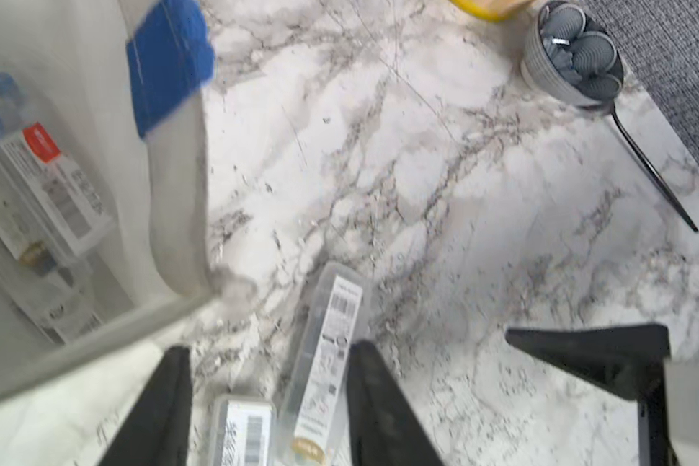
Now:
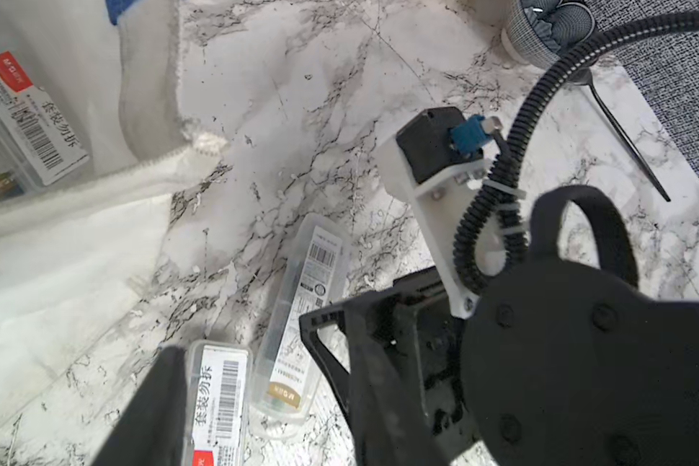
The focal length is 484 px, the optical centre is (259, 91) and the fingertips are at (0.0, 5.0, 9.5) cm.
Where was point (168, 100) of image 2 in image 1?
[200, 240]
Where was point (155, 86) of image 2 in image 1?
[184, 223]
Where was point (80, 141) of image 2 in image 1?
[107, 211]
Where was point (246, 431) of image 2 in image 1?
out of view
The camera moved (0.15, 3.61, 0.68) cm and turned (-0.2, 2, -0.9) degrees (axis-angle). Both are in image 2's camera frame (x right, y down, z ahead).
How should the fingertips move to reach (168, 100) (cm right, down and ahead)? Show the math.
Match in image 1: (200, 240)
Lens distortion: small
Without the rotation = (200, 240) rotated by (0.2, -2, 0.9) degrees = (181, 238)
Shift in y = 238 − 100 = 138 px
Pixels from centre = 238 − 91 = 147 px
Depth = (focal length × move down − pixels from centre × move ahead) / shift = (484 × 3.61 − 147 × 0.68) / 138 = (1747.24 − 99.96) / 138 = 1647.28 / 138 = 11.9 cm
Right of the camera = (x − centre x) × depth / focal length = (168 − 259) × 11.9 / 484 = -2.2 cm
Down from the camera = (y − centre y) × depth / focal length = (100 − 91) × 11.9 / 484 = 0.2 cm
From the fingertips = (right, down, depth) − fingertips = (-2.2, 0.2, 11.9) − (0.0, 5.0, 9.5) = (-2.2, -4.8, 2.4) cm
Would the fingertips close on that exact spot? no
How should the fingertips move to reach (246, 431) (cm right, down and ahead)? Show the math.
Match in image 1: out of view, so can't triangulate
Depth by eye ≈ 30.7 cm
Right of the camera ≈ -0.8 cm
Down from the camera ≈ 20.1 cm
From the fingertips = (right, down, depth) − fingertips = (-0.8, 20.1, 30.7) − (0.0, 5.0, 9.5) = (-0.8, 15.1, 21.2) cm
Would the fingertips close on that exact spot? no
